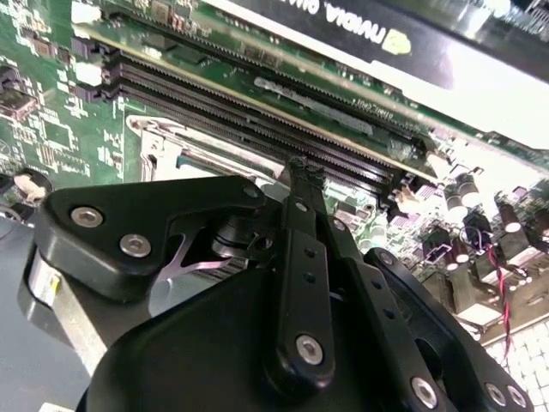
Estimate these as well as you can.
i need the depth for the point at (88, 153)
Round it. About 19 centimetres.
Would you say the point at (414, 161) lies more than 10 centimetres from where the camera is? Yes.
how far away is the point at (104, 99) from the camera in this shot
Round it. About 15 centimetres.
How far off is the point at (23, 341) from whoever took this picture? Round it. About 20 centimetres.
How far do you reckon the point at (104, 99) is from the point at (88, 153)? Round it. About 6 centimetres.
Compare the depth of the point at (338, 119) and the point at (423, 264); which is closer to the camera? The point at (338, 119).
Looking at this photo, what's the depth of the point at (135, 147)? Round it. About 18 centimetres.
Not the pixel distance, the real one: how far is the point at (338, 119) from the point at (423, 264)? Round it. About 12 centimetres.
